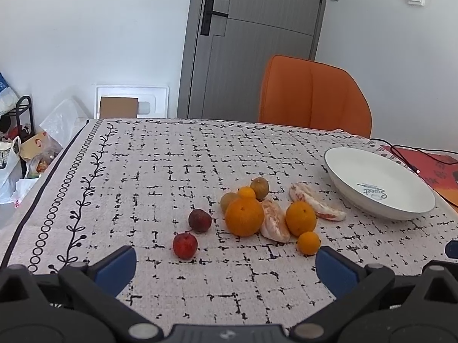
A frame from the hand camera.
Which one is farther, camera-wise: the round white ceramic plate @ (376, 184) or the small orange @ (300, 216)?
My answer is the round white ceramic plate.
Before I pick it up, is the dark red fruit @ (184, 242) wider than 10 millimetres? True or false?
true
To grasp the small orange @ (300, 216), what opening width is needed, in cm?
Just about 3.3 centimetres.
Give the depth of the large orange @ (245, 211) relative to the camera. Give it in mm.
Maybe 286 millimetres.
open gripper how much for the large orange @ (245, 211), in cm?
About 4.0 centimetres.
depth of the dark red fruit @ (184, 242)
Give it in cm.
It's roughly 25.4 centimetres from the lens.
